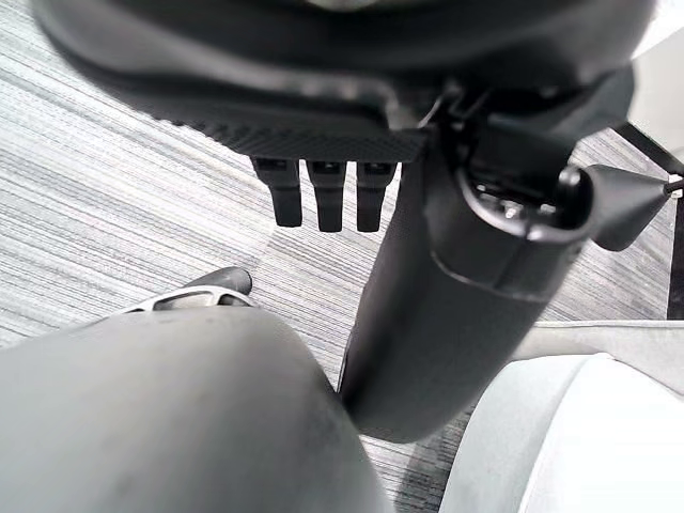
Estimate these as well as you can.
Operator: Find the depth of the spot at (x=297, y=384). A rough figure will do. Use a full sentence.
Robot: The estimated depth of the spot at (x=297, y=384) from the camera is 10 centimetres.
Operator: which of the spot at (x=484, y=367) and the spot at (x=441, y=491) does the camera see from farther away
Use a full sentence.
Robot: Of the spot at (x=484, y=367) and the spot at (x=441, y=491), the one sitting further away is the spot at (x=441, y=491).
Operator: Kindly provide the distance between the spot at (x=484, y=367) and the spot at (x=405, y=235). A rough figure will do. Use a full sentence.
Robot: As the crow flies, the spot at (x=484, y=367) to the spot at (x=405, y=235) is 3 centimetres.
Operator: What's the as-the-crow-flies distance from the spot at (x=447, y=195) to the spot at (x=441, y=491)? A rough figure will do. Use a full sentence.
Robot: The spot at (x=447, y=195) and the spot at (x=441, y=491) sit about 69 centimetres from each other.
Operator: the spot at (x=88, y=388) further from lens than the spot at (x=447, y=195)
Write 1 for yes and 0 for no.
Robot: 1
